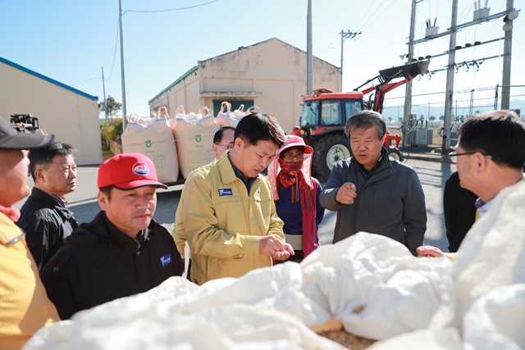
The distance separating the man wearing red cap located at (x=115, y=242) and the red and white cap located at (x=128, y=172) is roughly 0.2 meters.
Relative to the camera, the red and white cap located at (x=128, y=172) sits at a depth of 1.3 meters.
